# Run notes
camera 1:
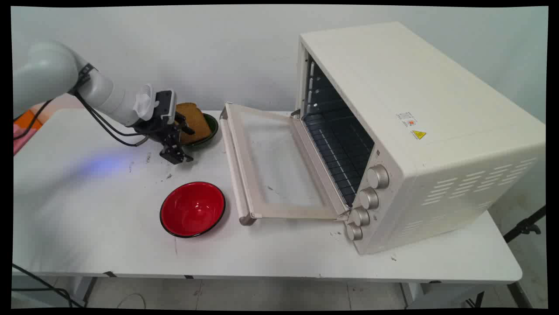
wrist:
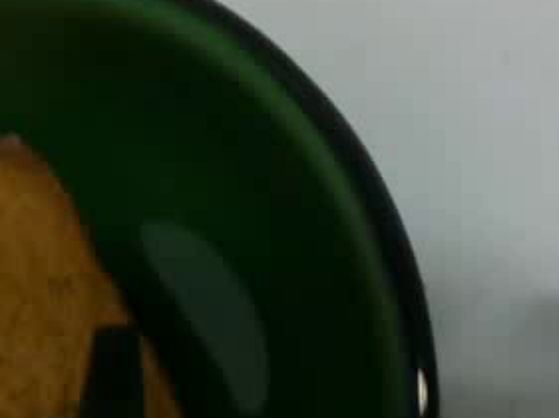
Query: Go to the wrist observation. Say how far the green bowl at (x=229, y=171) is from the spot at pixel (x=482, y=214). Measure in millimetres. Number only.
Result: 47
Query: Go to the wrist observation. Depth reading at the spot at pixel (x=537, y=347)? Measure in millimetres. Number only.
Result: 217
